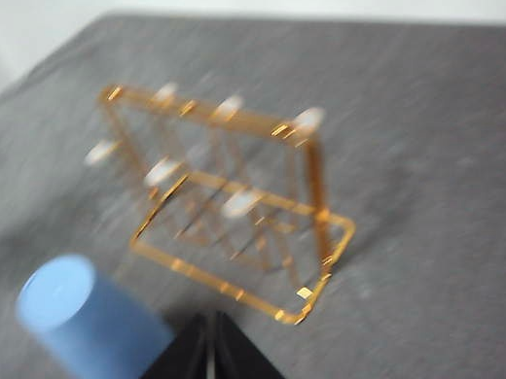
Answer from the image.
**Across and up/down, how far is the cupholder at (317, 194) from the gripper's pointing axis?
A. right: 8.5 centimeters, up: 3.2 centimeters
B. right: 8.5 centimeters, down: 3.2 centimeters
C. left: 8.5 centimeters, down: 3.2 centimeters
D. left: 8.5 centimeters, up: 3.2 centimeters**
B. right: 8.5 centimeters, down: 3.2 centimeters

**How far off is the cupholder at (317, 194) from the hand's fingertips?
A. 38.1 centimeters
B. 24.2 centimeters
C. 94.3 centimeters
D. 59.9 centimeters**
B. 24.2 centimeters

